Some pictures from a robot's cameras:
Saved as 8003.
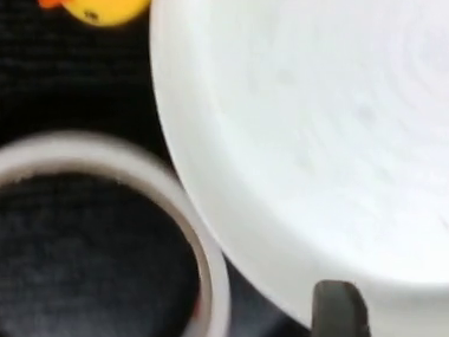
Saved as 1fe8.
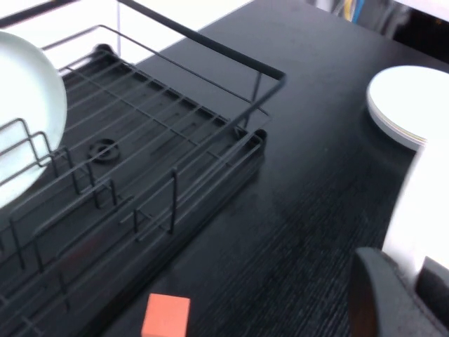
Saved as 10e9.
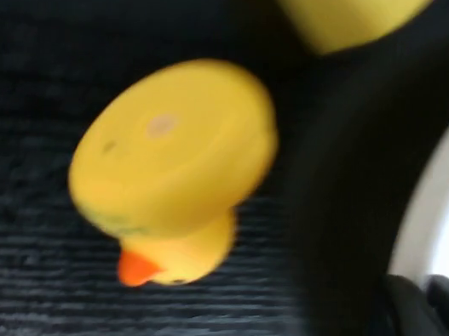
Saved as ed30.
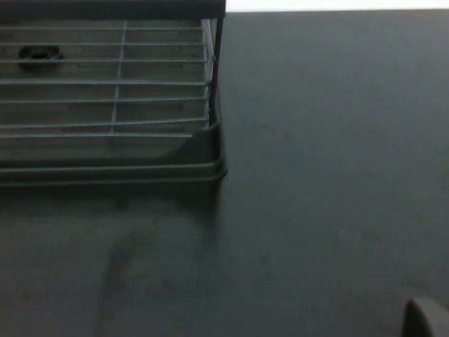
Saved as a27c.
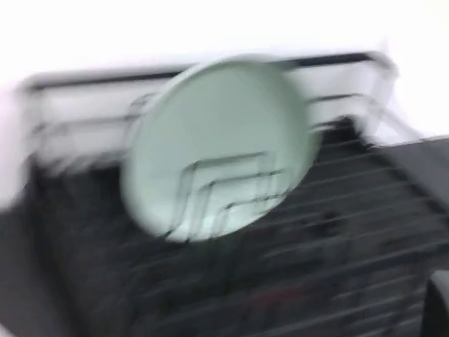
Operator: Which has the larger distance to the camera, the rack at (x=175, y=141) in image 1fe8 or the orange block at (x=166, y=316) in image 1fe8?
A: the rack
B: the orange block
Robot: A
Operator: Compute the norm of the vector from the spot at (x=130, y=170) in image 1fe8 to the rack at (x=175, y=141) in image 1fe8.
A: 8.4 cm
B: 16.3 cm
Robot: A
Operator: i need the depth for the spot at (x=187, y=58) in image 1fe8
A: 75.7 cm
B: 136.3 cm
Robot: A
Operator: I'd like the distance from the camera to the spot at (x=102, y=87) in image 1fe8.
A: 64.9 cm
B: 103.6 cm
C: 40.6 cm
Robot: A
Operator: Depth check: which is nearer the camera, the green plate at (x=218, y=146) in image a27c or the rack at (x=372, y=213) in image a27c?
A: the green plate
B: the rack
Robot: A
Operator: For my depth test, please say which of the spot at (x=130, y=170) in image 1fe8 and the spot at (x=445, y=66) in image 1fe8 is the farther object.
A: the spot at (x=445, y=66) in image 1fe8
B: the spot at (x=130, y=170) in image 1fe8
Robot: A
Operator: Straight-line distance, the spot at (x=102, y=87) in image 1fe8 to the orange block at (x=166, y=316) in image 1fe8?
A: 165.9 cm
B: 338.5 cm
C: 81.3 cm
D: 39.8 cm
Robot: D
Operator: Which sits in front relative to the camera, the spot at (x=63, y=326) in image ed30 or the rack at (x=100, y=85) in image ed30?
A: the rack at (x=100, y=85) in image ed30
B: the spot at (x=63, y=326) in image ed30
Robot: B
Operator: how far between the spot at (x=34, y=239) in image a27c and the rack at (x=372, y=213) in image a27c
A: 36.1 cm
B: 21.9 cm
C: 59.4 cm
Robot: A
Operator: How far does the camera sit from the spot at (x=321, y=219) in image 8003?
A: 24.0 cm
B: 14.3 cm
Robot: A
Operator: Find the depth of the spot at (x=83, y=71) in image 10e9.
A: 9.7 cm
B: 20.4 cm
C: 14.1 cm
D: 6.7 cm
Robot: C
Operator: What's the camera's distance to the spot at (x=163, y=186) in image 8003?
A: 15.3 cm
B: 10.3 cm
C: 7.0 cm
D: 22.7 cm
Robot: D
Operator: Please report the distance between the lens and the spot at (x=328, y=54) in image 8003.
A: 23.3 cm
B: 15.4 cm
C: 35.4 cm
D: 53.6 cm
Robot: A
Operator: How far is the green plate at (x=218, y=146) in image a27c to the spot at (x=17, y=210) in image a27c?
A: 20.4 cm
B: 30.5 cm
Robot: A
